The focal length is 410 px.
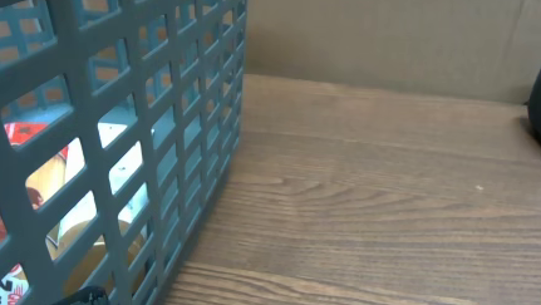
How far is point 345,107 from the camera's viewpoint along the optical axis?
0.55 m

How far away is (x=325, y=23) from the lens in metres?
0.59

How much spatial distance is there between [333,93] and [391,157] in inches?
6.86

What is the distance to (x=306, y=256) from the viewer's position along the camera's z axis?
1.064ft

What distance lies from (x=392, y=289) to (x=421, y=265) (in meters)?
0.04

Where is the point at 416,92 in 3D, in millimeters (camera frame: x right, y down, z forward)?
(219, -90, 592)

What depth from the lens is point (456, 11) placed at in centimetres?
52.9

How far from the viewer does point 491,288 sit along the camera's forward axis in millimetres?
290

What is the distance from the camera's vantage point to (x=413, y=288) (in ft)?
0.96

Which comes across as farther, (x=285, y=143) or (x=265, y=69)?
(x=265, y=69)

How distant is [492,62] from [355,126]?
232mm

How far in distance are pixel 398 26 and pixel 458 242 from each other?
0.34 meters

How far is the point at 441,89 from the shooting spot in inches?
23.10

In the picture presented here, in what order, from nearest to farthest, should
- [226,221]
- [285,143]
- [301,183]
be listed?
1. [226,221]
2. [301,183]
3. [285,143]

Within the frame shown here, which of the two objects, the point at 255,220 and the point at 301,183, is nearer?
the point at 255,220

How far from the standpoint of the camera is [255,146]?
46.6cm

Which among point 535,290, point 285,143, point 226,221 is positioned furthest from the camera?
point 285,143

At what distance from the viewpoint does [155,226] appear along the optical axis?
0.22 meters

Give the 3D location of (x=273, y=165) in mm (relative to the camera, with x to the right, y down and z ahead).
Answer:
(4, 14, 434)

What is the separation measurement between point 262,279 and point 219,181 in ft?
0.31

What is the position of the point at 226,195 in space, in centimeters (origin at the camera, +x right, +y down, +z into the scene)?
(-4.0, 4.1, 39.2)

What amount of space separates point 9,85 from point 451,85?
22.87 inches

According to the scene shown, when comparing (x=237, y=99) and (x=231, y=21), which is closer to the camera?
(x=231, y=21)
